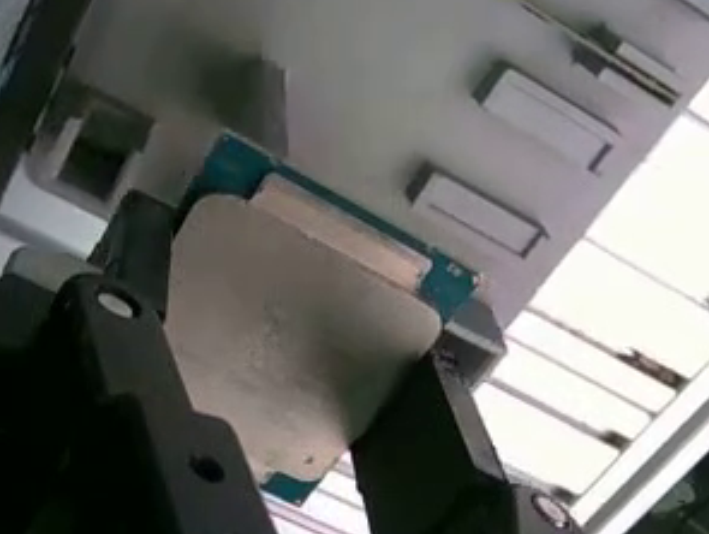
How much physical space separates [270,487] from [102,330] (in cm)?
6.7

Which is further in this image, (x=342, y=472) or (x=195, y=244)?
(x=342, y=472)

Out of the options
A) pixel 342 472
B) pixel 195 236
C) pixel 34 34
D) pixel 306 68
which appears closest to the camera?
pixel 195 236

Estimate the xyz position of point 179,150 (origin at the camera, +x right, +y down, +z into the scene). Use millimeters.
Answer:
(-71, -47, 383)

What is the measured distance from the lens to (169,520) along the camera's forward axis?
7.4cm

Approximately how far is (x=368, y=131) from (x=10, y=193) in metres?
0.150

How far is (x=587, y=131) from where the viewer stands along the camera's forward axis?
0.387 m

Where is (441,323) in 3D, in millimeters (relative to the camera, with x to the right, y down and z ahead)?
(13, 9, 147)

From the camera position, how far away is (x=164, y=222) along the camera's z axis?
137 millimetres

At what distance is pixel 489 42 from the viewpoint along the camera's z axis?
0.379 m

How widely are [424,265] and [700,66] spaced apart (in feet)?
0.935

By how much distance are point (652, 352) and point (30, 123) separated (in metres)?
0.293

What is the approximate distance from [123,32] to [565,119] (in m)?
0.172

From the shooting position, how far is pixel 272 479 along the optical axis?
155 millimetres

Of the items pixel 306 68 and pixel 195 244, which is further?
pixel 306 68

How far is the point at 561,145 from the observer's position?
0.386 m

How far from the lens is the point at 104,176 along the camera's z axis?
1.179 feet

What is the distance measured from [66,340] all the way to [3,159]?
0.292m

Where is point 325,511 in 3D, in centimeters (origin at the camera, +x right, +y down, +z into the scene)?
(-1.5, 12.5, 48.2)

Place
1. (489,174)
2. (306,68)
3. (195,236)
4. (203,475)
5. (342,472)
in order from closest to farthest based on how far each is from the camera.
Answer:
(203,475) → (195,236) → (306,68) → (489,174) → (342,472)

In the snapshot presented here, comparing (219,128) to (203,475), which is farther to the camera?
(219,128)

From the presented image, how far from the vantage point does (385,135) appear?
39.0 cm

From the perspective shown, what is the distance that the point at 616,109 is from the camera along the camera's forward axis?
1.293 feet
